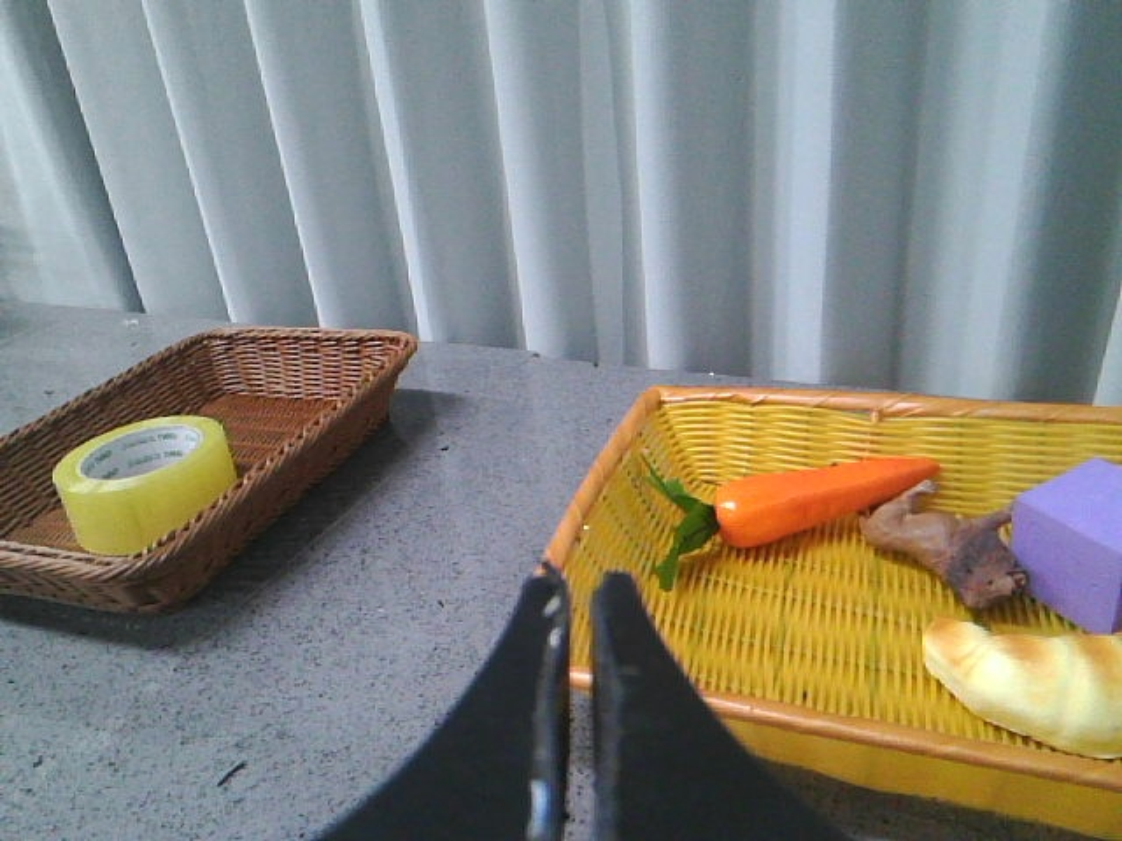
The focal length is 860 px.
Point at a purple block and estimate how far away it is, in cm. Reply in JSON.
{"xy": [1072, 540], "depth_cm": 41.9}
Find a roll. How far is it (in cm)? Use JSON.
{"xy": [144, 482], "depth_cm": 55.5}
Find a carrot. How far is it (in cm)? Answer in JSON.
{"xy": [807, 498], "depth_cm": 50.5}
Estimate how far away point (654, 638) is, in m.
0.09
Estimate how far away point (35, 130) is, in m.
1.01
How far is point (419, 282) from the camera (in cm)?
89.0
